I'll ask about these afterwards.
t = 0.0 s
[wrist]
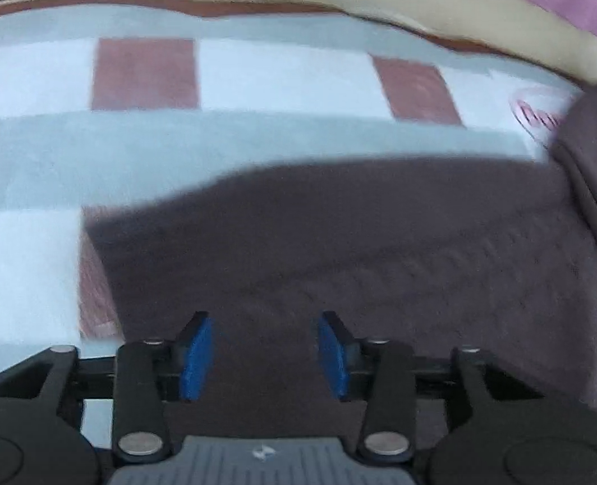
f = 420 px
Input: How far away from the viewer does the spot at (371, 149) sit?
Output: ~10.2 in
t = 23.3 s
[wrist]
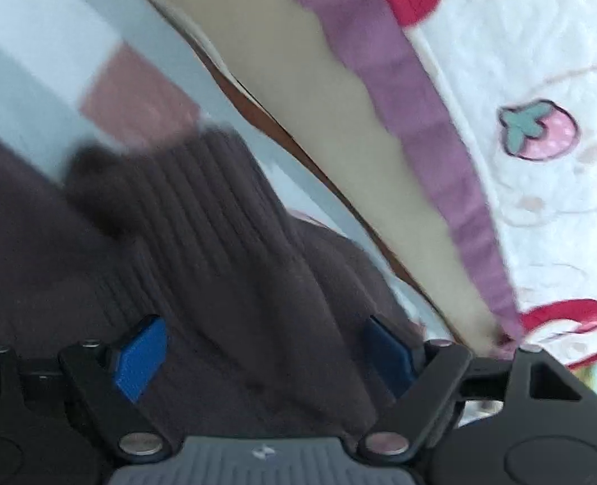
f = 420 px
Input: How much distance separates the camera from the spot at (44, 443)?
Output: ~2.1 in
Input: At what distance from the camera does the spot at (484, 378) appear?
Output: ~3.5 in
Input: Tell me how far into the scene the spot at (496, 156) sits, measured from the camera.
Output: ~11.7 in
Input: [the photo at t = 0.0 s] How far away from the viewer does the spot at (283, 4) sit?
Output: ~10.7 in
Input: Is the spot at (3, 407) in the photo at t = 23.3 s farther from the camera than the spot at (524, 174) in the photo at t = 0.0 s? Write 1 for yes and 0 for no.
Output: 0
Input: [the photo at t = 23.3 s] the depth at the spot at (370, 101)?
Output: ~10.6 in
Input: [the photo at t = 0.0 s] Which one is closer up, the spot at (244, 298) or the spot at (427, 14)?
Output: the spot at (244, 298)
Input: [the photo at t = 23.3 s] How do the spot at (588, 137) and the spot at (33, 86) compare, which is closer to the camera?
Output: the spot at (33, 86)
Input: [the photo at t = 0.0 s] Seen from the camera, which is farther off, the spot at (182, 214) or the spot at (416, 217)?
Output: the spot at (416, 217)
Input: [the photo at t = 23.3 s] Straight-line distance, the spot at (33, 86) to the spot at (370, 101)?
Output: ~8.1 in
